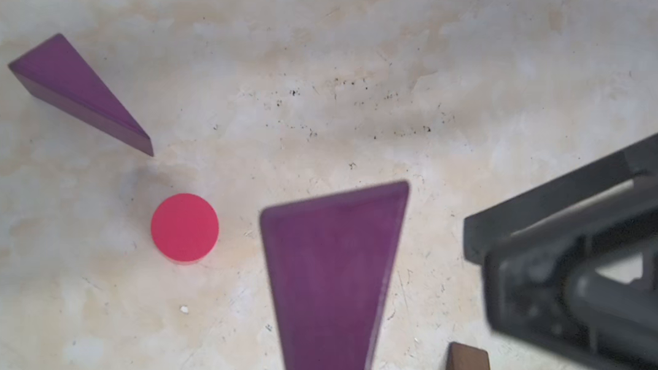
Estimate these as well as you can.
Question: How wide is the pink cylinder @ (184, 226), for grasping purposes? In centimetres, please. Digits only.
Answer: 3.0

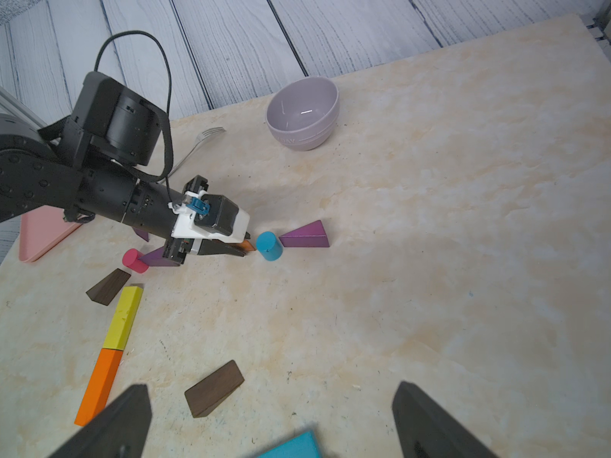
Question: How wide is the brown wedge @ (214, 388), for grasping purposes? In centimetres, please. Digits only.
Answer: 3.2

